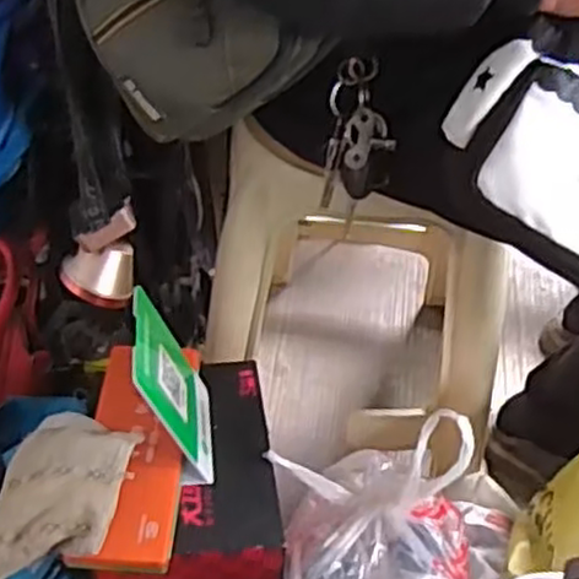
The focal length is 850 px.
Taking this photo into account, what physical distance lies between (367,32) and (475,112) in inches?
3.33

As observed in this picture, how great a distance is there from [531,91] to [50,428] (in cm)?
45.8

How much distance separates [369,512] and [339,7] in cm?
43.3

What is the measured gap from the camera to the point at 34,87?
84.4 cm

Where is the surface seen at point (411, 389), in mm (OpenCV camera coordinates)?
(155, 133, 1116)

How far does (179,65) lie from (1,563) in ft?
1.323

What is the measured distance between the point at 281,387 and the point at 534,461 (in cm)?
31.3

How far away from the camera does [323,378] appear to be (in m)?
1.108

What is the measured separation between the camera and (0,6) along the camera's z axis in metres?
0.804

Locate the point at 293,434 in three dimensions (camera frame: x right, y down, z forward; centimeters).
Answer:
(0.3, 18.2, 104.2)

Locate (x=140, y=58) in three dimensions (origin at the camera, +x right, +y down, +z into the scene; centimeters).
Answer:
(-11.0, -16.6, 63.0)

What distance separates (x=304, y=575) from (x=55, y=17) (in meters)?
0.509

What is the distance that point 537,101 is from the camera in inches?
21.58

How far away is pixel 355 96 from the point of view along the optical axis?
631 millimetres

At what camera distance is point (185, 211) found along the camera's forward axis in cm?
91.8

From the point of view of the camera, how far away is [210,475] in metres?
0.723

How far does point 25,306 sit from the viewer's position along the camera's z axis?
970mm

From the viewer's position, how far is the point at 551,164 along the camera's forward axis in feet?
1.833
